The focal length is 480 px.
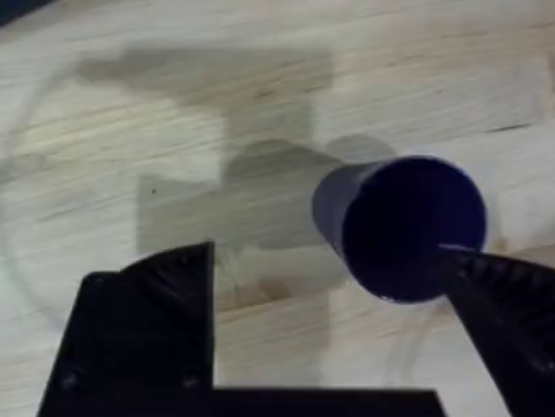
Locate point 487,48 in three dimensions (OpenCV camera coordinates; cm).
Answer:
(14.4, -11.1, 35.8)

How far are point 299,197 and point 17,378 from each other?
0.243 meters

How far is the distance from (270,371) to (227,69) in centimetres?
22.1

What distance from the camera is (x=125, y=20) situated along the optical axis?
0.313 metres

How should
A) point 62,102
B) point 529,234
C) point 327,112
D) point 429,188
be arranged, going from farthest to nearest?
point 529,234
point 327,112
point 62,102
point 429,188

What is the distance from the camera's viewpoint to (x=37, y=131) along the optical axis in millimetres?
309

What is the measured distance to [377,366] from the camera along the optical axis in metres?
0.373

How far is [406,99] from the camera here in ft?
1.155

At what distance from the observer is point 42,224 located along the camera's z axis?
1.039 feet

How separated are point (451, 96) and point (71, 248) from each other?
288 mm

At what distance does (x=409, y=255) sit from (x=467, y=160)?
12.5cm

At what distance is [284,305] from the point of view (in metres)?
0.354

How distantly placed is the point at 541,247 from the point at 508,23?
163 millimetres

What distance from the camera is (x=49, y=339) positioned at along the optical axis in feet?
1.071

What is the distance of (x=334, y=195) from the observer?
0.248 m

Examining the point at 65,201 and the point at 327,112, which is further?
the point at 327,112

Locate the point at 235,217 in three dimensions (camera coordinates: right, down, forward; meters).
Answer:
(-0.030, 0.006, 0.340)

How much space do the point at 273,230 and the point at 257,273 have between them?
34 mm

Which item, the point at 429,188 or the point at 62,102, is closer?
the point at 429,188

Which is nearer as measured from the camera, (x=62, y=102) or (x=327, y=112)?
(x=62, y=102)

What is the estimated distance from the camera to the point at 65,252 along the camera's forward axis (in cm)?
32.2

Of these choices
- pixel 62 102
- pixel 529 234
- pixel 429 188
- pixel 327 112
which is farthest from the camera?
pixel 529 234

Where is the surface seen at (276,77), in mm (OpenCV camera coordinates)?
(-2, -90, 334)
